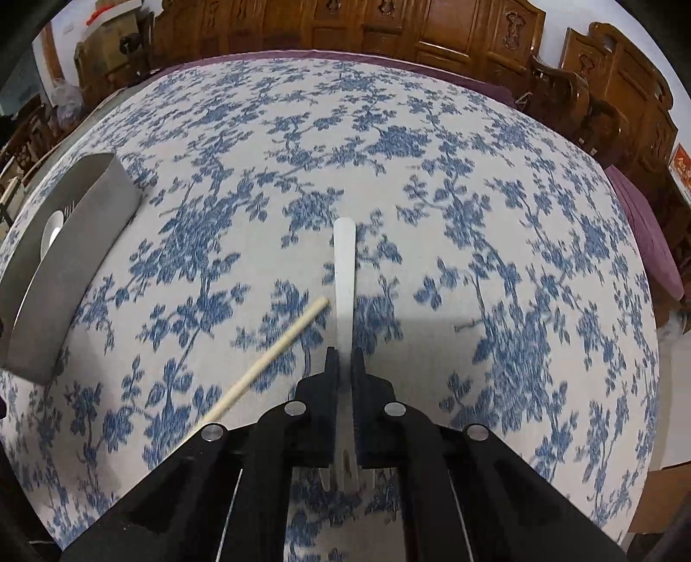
1. The white plastic fork at (344,259) closer than 20 cm to the lens? (yes/no)
Yes.
2. Pick the nearer of the point at (165,372) and the point at (355,515). Use a full sentence.
When the point at (165,372) and the point at (355,515) are compared by distance to the camera, the closer is the point at (355,515).
3. Is the point at (309,440) less than 9 cm from the camera? (yes/no)
Yes.
